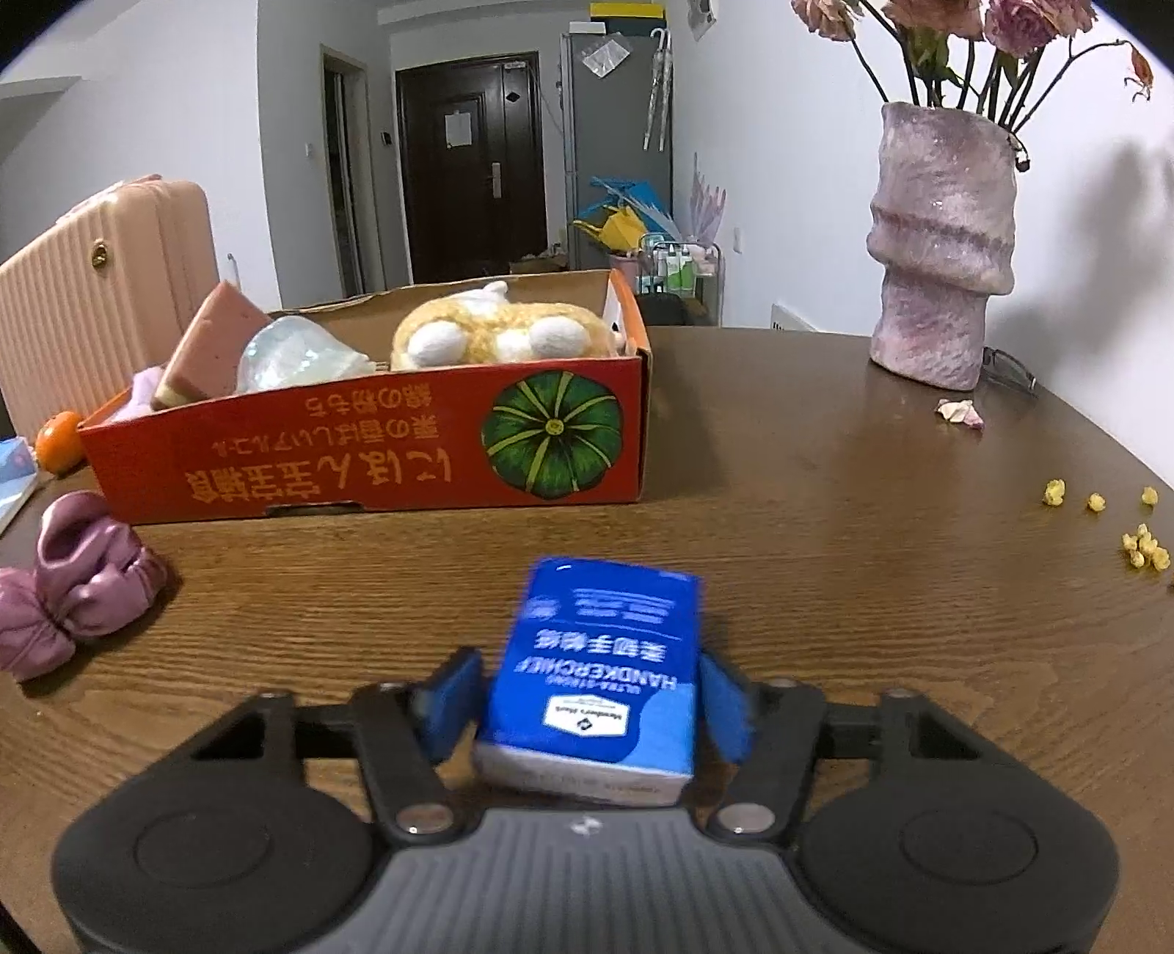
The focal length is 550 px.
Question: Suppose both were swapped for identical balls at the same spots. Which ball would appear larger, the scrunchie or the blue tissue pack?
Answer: the blue tissue pack

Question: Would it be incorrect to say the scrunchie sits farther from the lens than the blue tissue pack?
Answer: no

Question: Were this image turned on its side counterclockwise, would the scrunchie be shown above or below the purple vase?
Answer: below

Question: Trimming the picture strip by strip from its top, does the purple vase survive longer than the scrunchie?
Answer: no

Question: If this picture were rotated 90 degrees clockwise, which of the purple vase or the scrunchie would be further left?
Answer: the scrunchie

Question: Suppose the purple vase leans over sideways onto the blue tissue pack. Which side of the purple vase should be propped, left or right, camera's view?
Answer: left

